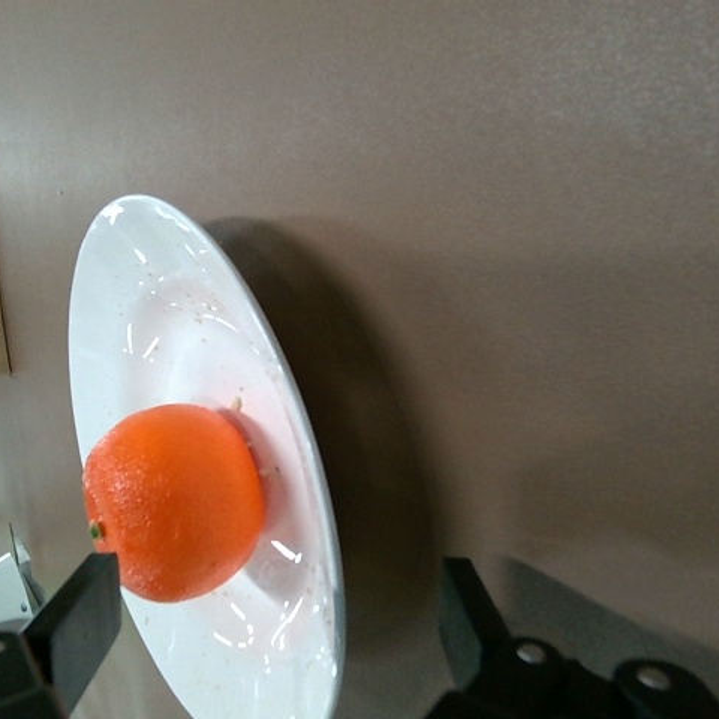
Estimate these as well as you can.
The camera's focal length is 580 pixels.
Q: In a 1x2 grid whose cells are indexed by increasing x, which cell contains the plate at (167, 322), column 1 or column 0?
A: column 0
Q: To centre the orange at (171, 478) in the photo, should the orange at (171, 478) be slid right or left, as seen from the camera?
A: right
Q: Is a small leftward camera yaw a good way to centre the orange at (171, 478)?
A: yes
